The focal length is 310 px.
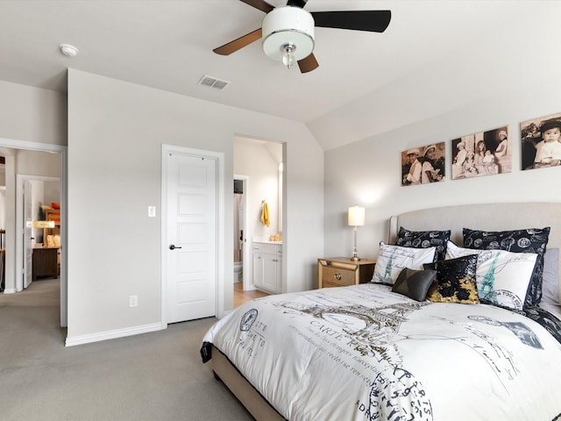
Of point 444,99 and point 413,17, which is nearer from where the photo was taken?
point 413,17

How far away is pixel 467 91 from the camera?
2885mm

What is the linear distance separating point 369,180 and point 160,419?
3.29m

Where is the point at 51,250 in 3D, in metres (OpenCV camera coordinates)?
(-5.01, 0.87, 6.80)

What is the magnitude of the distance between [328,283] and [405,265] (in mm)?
1336

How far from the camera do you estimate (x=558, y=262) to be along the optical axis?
226 cm

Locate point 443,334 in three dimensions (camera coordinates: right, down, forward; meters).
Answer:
(0.77, 0.58, 1.46)

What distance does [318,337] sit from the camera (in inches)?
59.7

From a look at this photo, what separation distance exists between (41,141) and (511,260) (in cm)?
449

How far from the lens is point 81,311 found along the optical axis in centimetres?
308

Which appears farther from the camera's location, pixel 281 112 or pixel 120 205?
pixel 281 112

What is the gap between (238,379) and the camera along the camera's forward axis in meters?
1.94

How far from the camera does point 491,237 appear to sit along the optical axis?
2.48m

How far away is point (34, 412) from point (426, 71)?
4009 mm

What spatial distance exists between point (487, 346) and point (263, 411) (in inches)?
45.5

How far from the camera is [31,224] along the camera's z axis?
6.37 m

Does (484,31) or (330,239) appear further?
(330,239)

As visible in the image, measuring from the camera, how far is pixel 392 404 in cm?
108

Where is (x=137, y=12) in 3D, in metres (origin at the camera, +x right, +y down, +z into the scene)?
(-1.02, -1.40, 2.21)

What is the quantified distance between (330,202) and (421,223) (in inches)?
63.2

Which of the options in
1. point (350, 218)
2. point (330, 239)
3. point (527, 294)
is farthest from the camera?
point (330, 239)

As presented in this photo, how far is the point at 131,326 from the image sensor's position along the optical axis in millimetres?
3316

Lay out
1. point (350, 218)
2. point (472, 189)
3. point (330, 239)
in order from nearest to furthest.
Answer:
point (472, 189), point (350, 218), point (330, 239)
